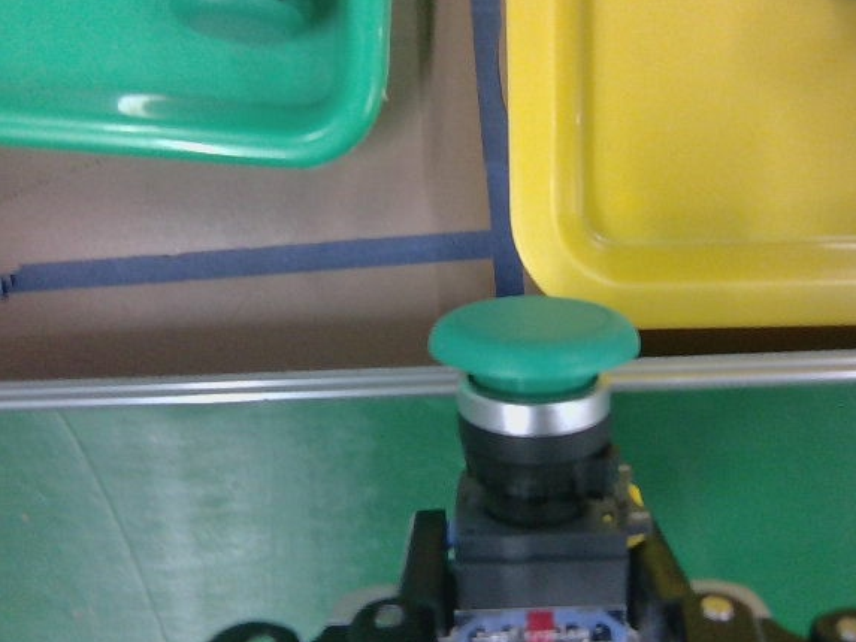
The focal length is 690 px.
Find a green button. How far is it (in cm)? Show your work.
Location: (525, 347)
Edge pixels: (429, 347), (638, 347)
Size in pixels = 638 - 429 = 209 px
True size ≈ 4.0 cm
Distance = focal length * true size / size in pixels = 690 * 4.0 / 209 = 13.2 cm
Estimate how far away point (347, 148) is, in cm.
21.5
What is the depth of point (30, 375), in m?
0.255
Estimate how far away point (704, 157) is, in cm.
23.3
